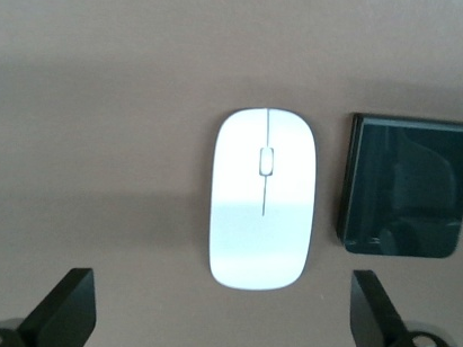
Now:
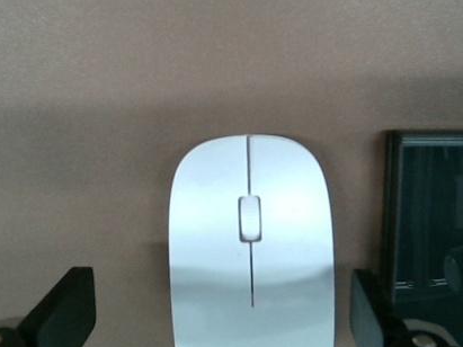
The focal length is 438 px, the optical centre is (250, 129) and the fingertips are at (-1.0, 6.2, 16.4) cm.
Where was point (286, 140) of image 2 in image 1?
[292, 114]
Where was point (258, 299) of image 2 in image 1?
[267, 211]
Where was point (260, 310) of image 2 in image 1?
[267, 219]
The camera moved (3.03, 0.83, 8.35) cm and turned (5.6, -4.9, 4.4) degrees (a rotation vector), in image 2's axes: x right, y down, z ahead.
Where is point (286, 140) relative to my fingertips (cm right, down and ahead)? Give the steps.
In image 1: (292, 114)
Lens distortion: small
With the camera's turn undone = (292, 114) rotated by (-5.6, 4.9, -4.4) degrees = (331, 152)
Disparity in x = 331 - 286 = 45 px
Pixels from centre = 331 - 250 = 81 px
Depth = (focal length * move right - pixels from centre * move ahead) / disparity = (438 * 3.03 - 81 * 8.35) / 45 = (1327.14 - 676.35) / 45 = 650.79 / 45 = 14.5 cm
Right of the camera = (x - centre x) * depth / focal length = (286 - 250) * 14.5 / 438 = 1.2 cm
Down from the camera = (y - centre y) * depth / focal length = (140 - 129) * 14.5 / 438 = 0.4 cm
Offset = (right, down, depth) - fingertips = (1.2, 0.4, 14.5) - (-1.0, 6.2, 16.4) = (2.2, -5.8, -1.9) cm
Would closing now pinch that exact spot? no
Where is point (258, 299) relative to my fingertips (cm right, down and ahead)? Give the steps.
In image 1: (267, 211)
Lens distortion: small
With the camera's turn undone = (267, 211) rotated by (-5.6, 4.9, -4.4) degrees = (314, 254)
Disparity in x = 314 - 258 = 56 px
Pixels from centre = 314 - 250 = 64 px
Depth = (focal length * move right - pixels from centre * move ahead) / disparity = (438 * 3.03 - 64 * 8.35) / 56 = (1327.14 - 534.4) / 56 = 792.74 / 56 = 14.2 cm
Right of the camera = (x - centre x) * depth / focal length = (258 - 250) * 14.2 / 438 = 0.3 cm
Down from the camera = (y - centre y) * depth / focal length = (299 - 129) * 14.2 / 438 = 5.5 cm
Offset = (right, down, depth) - fingertips = (0.3, 5.5, 14.2) - (-1.0, 6.2, 16.4) = (1.3, -0.7, -2.2) cm
Would closing now pinch that exact spot? yes
